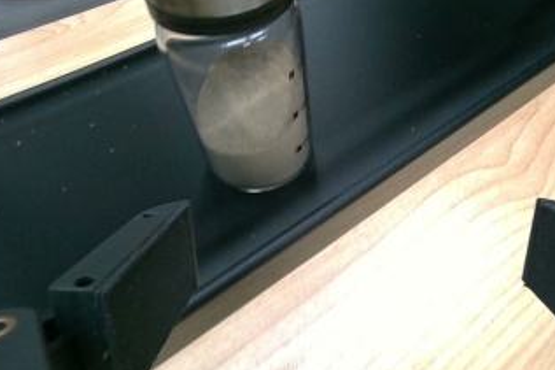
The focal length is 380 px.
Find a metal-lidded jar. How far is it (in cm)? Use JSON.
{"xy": [230, 35], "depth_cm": 13.2}
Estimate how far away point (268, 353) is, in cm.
14.8
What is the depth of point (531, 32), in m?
0.270
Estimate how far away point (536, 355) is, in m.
0.147
